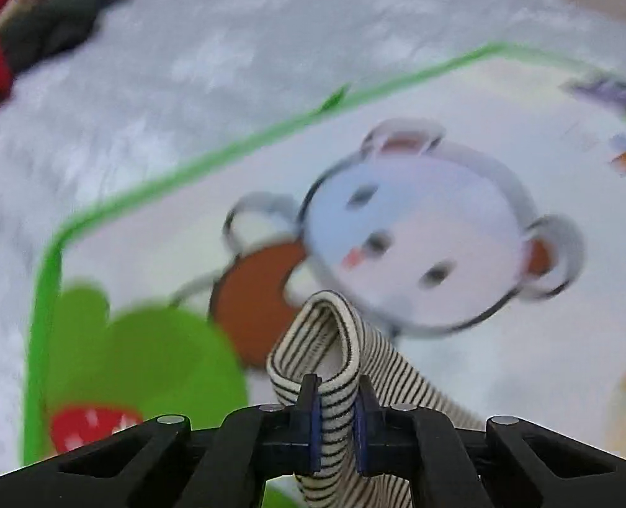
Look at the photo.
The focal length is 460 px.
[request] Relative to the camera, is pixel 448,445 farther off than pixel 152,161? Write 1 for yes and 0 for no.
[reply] 0
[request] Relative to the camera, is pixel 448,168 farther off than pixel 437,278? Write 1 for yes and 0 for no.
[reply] 1
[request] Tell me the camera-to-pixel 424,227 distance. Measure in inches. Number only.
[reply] 12.7
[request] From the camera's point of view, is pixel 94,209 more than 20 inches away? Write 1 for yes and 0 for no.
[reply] 0
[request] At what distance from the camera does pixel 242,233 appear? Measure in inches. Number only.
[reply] 12.8
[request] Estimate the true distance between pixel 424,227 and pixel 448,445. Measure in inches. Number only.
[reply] 9.9
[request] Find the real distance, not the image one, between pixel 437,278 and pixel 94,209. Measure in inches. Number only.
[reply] 10.0
